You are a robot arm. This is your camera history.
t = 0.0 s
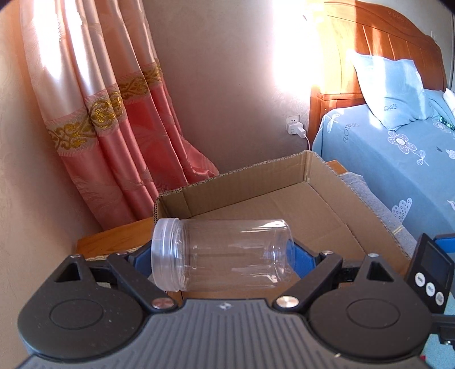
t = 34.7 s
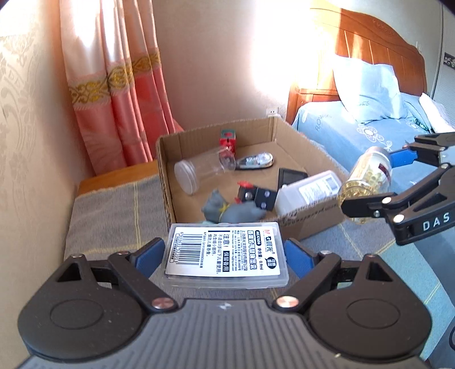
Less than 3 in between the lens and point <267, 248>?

No

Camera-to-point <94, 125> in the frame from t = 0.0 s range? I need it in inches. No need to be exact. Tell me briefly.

12 in, roughly.

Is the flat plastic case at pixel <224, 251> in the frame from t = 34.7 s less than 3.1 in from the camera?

No

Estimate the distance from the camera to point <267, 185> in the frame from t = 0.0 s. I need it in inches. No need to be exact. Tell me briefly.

Estimated at 13 in.

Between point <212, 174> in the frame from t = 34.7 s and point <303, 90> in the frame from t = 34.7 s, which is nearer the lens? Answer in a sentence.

It's point <212, 174> in the frame from t = 34.7 s.

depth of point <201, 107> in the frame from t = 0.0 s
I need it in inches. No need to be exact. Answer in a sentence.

It's roughly 35 in from the lens.

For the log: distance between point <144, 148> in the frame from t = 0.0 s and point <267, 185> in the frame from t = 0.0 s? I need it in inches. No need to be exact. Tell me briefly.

Roughly 15 in.

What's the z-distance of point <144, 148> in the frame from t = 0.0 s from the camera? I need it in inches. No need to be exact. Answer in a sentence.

I'd estimate 22 in.

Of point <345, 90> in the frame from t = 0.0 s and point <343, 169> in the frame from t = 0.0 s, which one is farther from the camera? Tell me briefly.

point <345, 90> in the frame from t = 0.0 s

